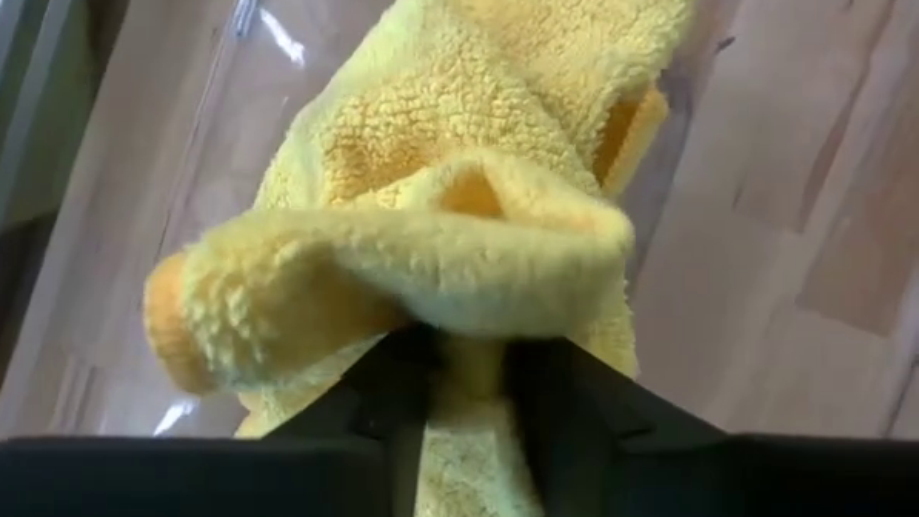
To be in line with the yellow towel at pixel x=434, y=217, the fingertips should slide 0.9 cm left.
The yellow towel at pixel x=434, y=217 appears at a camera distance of 7.4 cm.
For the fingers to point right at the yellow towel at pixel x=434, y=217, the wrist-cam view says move up.
